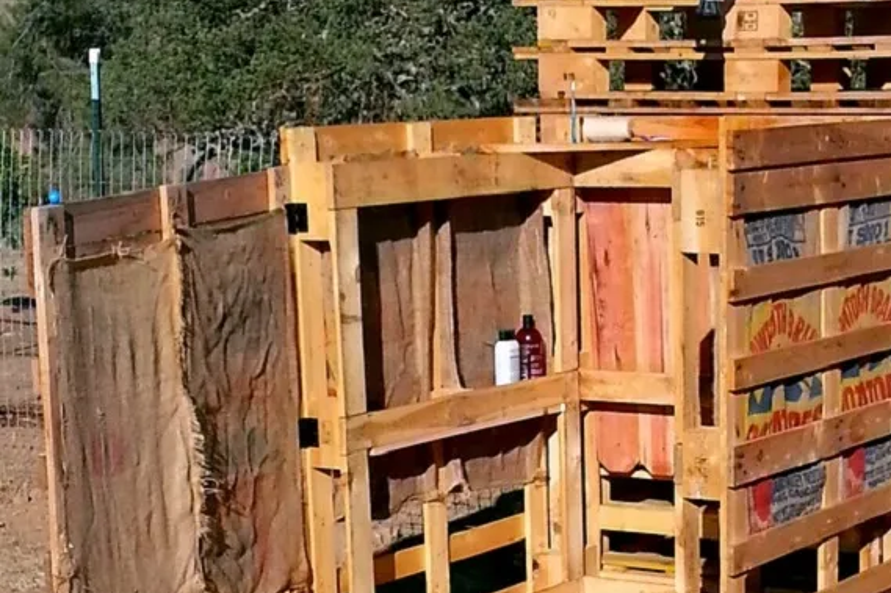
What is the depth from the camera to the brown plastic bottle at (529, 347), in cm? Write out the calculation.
Opposite edges: (527, 314), (534, 379)
True span parallel to the image plane ≈ 26.6 cm
Apparent span = √((534 − 527)² + (379 − 314)²) = 65 px
Focal length ≈ 1910 px
Depth = focal length × true span ÷ apparent span = 1910 × 26.6 ÷ 65 = 781.6 cm
